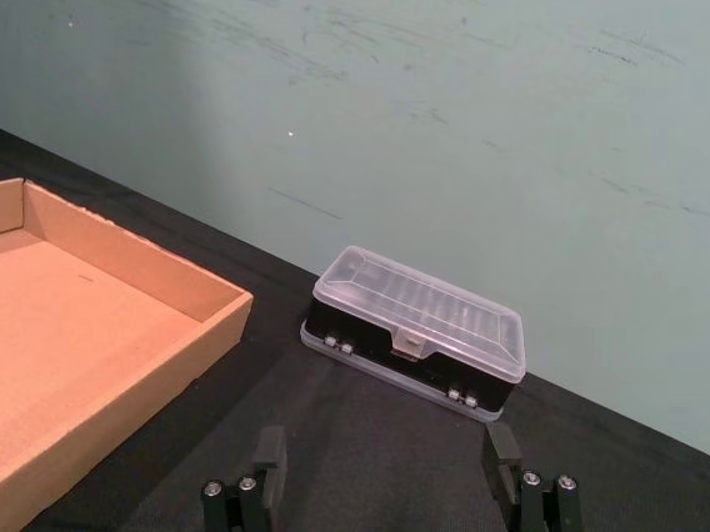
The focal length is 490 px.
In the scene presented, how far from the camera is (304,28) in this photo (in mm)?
654

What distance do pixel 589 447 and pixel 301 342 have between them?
22.7 cm

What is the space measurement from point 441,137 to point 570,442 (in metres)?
0.41

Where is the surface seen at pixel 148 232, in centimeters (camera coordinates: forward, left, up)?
(43.1, 18.3, 2.9)

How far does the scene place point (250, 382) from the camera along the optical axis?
0.32m

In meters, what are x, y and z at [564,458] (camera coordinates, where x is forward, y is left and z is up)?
(0.346, -0.147, -0.136)

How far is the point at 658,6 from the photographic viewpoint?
0.53 m

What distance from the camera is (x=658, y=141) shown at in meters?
0.57

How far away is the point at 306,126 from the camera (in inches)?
27.61

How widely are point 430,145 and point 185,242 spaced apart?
360 mm

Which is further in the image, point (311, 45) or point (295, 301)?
point (311, 45)

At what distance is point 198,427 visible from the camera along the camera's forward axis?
0.888 feet

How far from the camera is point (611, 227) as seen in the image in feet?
2.02

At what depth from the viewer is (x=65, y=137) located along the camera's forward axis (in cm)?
85.3

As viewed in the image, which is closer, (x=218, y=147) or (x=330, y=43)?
(x=330, y=43)

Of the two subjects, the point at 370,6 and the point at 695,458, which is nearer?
the point at 695,458

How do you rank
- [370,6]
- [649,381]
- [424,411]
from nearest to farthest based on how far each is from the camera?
[424,411], [370,6], [649,381]

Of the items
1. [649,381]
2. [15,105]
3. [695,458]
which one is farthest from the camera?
[15,105]

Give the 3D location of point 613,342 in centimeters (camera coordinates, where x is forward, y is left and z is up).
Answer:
(66.5, -34.8, -10.4)

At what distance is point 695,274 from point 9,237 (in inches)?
28.15

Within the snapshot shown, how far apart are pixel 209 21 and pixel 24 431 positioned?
63.2 cm

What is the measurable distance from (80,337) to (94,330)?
0.01 m

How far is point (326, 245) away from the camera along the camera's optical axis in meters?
0.76
